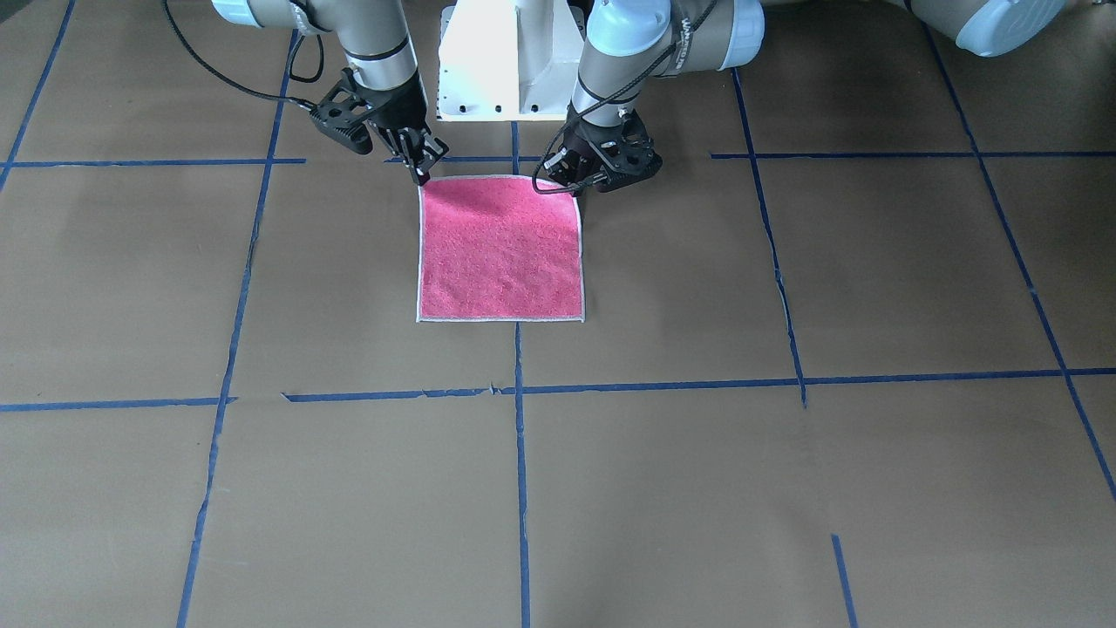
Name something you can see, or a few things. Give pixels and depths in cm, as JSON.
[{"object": "pink towel grey back", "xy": [492, 247], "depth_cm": 92.3}]
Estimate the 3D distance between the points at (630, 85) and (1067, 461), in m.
0.784
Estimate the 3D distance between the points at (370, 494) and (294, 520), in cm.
9.5
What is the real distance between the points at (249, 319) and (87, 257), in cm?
27.3
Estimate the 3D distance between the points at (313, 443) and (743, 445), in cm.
57.2
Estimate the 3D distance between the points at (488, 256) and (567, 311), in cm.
15.1
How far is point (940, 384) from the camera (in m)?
0.868
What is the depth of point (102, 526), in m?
0.742
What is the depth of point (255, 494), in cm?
76.1
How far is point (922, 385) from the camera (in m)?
0.864
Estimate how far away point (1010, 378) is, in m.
0.876
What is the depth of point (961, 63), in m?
1.132
